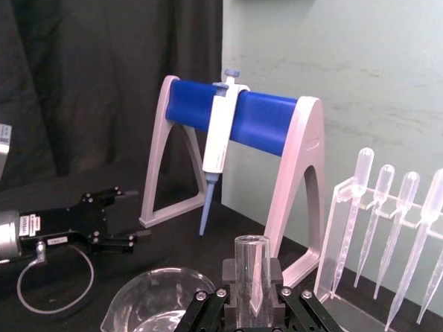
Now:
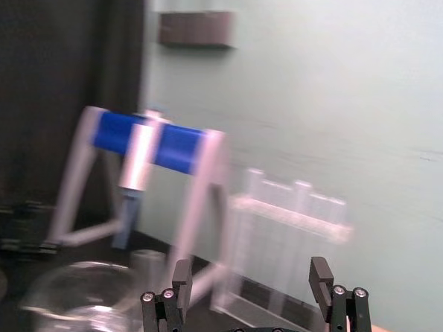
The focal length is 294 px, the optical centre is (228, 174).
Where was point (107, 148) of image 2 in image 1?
[185, 123]
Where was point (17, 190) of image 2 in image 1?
[110, 162]
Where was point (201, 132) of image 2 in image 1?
[287, 100]
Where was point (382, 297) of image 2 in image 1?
out of view
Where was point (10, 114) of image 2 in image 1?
[94, 89]
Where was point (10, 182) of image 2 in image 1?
[103, 154]
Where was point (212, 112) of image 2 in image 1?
[299, 63]
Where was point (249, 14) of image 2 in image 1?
out of view
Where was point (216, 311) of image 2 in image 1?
hidden
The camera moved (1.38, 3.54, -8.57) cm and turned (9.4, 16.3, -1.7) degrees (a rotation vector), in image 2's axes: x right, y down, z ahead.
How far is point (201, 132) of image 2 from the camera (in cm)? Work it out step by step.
Same point in image 1: (287, 100)
Lens distortion: small
Without the rotation = (287, 100) rotated by (-9.4, -16.3, 1.7) degrees = (203, 151)
Shift in y = 151 - 132 = 19 px
Pixels from centre = 151 - 174 = -23 px
Depth = (focal length × move down - pixels from centre × move ahead) / shift = (294 × 3.54 - (-23) × (-8.57)) / 19 = (1040.76 - 197.11) / 19 = 843.65 / 19 = 44.4 cm
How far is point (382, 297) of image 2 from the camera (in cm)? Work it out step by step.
Same point in image 1: out of view, so can't triangulate
Depth by eye ≈ 74.3 cm
